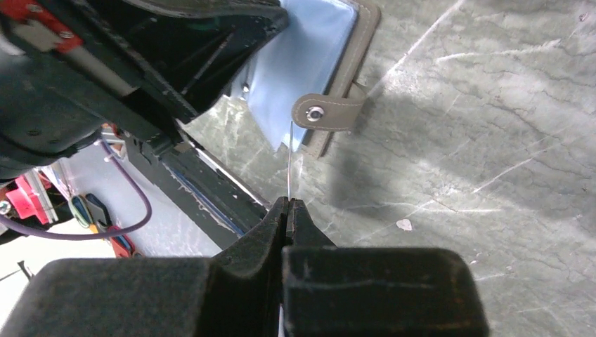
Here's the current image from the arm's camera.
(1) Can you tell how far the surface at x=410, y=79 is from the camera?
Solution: Approx. 159 millimeters
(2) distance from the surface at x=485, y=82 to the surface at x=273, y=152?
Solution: Approx. 156 millimeters
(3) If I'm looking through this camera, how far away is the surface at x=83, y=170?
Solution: Approx. 648 millimeters
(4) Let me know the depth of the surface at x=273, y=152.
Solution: Approx. 248 millimeters
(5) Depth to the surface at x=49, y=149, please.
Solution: Approx. 135 millimeters
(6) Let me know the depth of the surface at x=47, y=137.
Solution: Approx. 129 millimeters
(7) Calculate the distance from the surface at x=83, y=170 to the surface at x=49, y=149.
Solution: Approx. 626 millimeters
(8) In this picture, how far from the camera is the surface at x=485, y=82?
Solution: Approx. 138 millimeters
